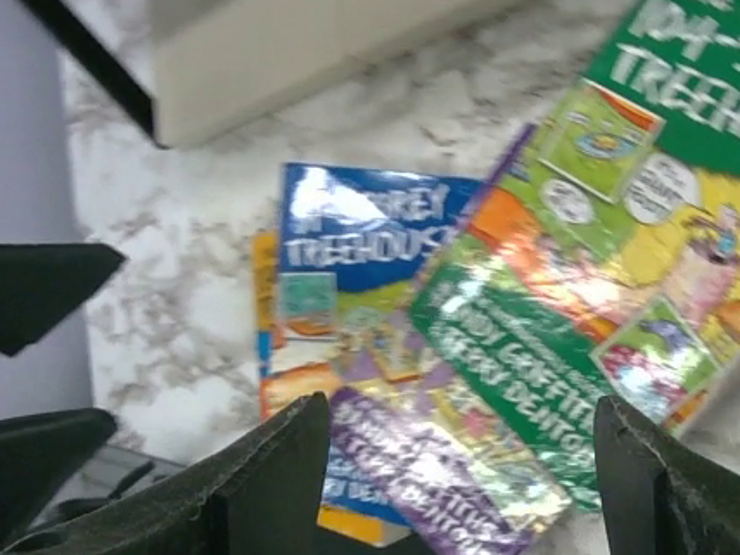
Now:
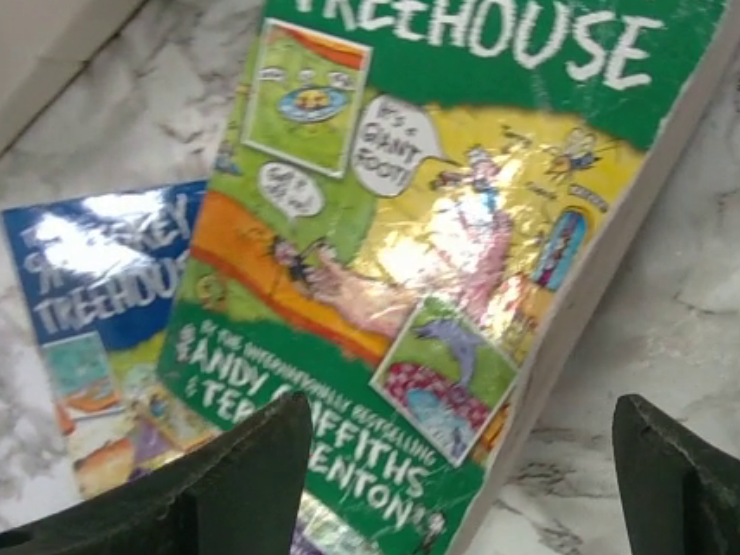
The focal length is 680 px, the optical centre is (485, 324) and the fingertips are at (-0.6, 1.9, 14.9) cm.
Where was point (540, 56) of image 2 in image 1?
out of view
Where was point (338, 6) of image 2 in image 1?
[645, 84]
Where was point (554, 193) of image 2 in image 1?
out of view
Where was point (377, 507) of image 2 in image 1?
[568, 450]
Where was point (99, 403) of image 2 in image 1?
[314, 330]
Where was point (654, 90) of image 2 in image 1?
out of view
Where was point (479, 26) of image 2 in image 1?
out of view
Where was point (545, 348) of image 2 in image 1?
out of view
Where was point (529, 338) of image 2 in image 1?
[736, 347]
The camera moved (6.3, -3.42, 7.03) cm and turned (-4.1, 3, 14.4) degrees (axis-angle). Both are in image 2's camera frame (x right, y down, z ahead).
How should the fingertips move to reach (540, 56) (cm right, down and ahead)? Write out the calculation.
Match in image 1: out of view, so can't triangulate
Depth ≈ 16.7 cm
Right of the camera = (x - centre x) × depth / focal length = (540 - 485) × 16.7 / 680 = 1.4 cm
Down from the camera = (y - centre y) × depth / focal length = (56 - 324) × 16.7 / 680 = -6.6 cm
From the fingertips = (right, down, depth) - fingertips = (1.4, -6.6, 16.7) - (-0.6, 1.9, 14.9) = (2.0, -8.5, 1.8) cm
Is that point where the fingertips would close? no
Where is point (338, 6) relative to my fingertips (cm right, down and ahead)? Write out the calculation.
Match in image 1: (645, 84)
Lens distortion: small
Without the rotation = (645, 84) rotated by (4.1, -3, -14.4) degrees = (541, 2)
Disparity in x = 541 - 338 = 203 px
Pixels from centre = 541 - 485 = 56 px
Depth = (focal length × move right - pixels from centre × move ahead) / disparity = (680 × 6.3 - 56 × 7.03) / 203 = (4284 - 393.68) / 203 = 3890.32 / 203 = 19.2 cm
Right of the camera = (x - centre x) × depth / focal length = (338 - 485) × 19.2 / 680 = -4.2 cm
Down from the camera = (y - centre y) × depth / focal length = (6 - 324) × 19.2 / 680 = -9.0 cm
From the fingertips = (right, down, depth) - fingertips = (-4.2, -9.0, 19.2) - (-0.6, 1.9, 14.9) = (-3.6, -10.9, 4.3) cm
Is that point where the fingertips would close? no
